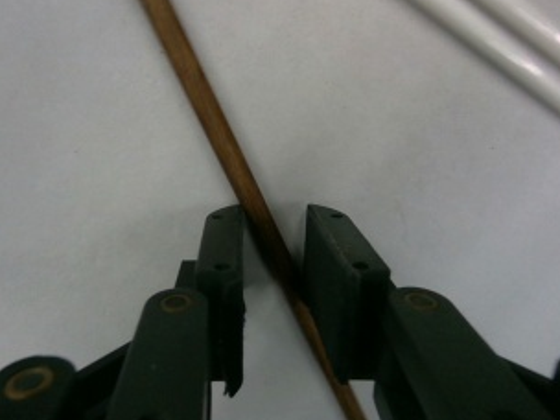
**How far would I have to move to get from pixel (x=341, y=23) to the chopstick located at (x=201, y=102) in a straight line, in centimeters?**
4.1 cm

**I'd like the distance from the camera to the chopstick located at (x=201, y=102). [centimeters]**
10.1 cm

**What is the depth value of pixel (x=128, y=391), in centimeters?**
4.9 cm

